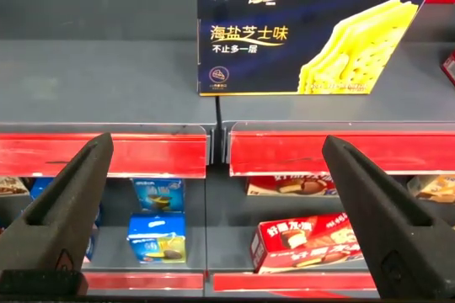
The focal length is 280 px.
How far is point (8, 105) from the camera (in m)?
0.249
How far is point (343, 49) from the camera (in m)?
0.218
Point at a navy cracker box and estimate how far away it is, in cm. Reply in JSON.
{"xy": [302, 46], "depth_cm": 21.6}
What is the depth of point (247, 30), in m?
0.206
